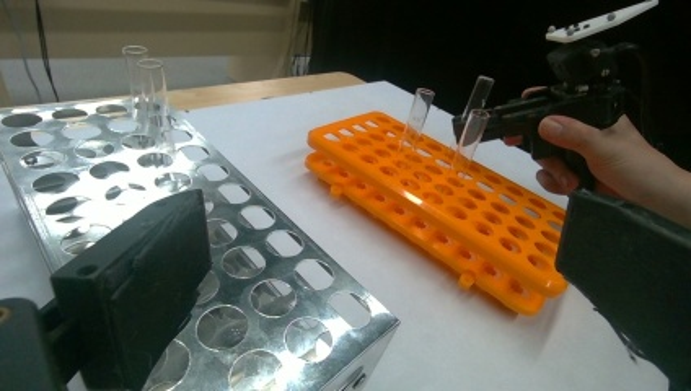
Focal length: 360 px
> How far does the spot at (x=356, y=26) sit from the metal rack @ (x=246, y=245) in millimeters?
1427 millimeters
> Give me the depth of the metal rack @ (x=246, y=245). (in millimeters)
170 millimeters
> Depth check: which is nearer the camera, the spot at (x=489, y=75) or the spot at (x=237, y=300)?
The spot at (x=237, y=300)
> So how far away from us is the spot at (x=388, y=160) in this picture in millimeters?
325 millimeters
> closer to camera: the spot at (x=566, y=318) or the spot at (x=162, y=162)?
The spot at (x=162, y=162)
